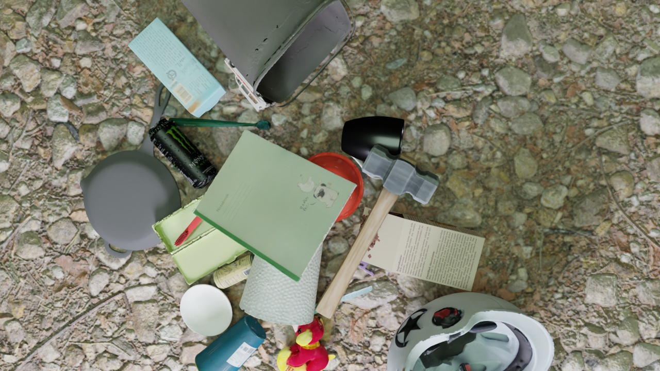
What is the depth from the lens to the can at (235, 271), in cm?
88.7
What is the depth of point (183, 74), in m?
0.829
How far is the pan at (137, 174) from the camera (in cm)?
89.6
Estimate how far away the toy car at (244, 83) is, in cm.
85.7
